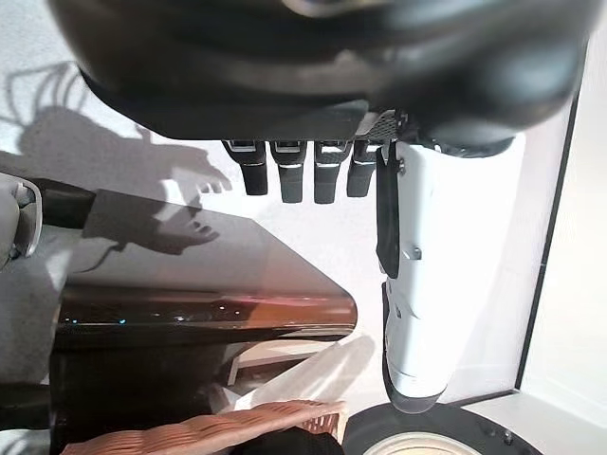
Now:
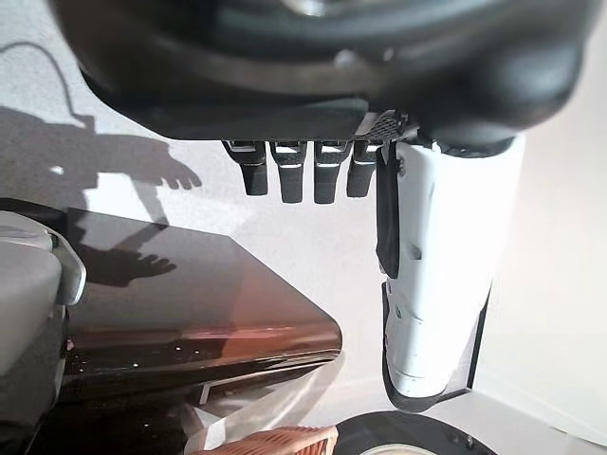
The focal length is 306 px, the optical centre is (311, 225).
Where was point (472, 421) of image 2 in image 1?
[518, 420]
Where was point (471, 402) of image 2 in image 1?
[519, 403]
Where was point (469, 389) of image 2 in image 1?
[516, 390]
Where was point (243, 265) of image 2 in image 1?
[263, 244]
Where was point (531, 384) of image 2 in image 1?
[588, 387]
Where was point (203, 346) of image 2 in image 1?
[209, 308]
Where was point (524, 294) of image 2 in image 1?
[579, 288]
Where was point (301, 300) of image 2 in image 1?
[318, 276]
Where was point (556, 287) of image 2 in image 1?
out of view
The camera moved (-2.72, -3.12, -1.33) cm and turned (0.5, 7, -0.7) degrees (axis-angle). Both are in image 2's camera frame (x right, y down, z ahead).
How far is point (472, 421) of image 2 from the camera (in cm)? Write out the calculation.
In image 1: (518, 420)
Lens distortion: small
Corrected for the turn = (518, 420) rotated by (-0.5, -7, 0.7) degrees = (466, 412)
Shift in y = 412 - 421 = -9 px, too small to triangulate
Depth ≈ 122.5 cm
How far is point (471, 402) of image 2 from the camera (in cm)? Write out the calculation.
In image 1: (519, 403)
Lens distortion: small
Corrected for the turn = (519, 403) rotated by (-0.5, -7, 0.7) degrees = (467, 396)
Shift in y = 396 - 402 = -6 px, too small to triangulate
Depth ≈ 136.6 cm
